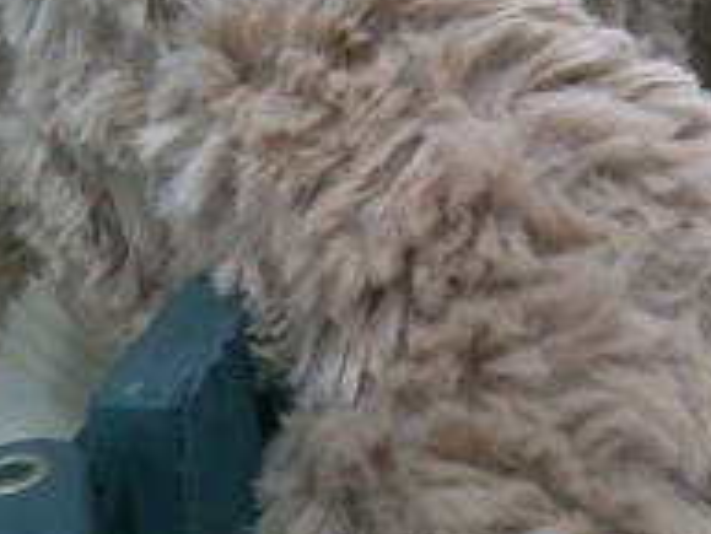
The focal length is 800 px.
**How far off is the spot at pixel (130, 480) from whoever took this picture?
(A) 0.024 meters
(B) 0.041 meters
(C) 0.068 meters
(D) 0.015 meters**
C

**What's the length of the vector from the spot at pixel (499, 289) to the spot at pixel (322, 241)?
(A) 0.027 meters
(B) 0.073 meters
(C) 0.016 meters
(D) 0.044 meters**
C

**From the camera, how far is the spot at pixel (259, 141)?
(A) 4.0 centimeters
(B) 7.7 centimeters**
B

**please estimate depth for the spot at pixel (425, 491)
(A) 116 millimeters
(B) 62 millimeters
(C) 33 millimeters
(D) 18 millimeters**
B

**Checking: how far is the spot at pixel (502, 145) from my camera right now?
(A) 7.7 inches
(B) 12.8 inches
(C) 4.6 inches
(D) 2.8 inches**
D

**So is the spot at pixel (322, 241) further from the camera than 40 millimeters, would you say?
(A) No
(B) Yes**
B

